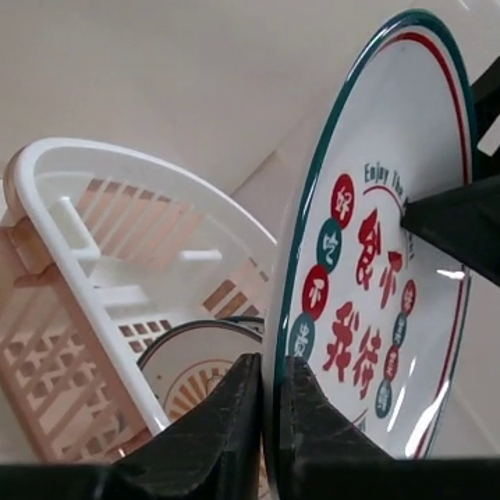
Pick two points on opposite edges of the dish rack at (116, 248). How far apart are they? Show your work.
Actual span: about 28.4 cm
Edge pixels: (5, 393), (190, 173)
Span in the image = sqrt((190 - 5)^2 + (393 - 173)^2) = 287 px
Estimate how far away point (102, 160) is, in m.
0.507
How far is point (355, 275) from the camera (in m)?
0.199
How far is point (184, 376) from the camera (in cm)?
45.8
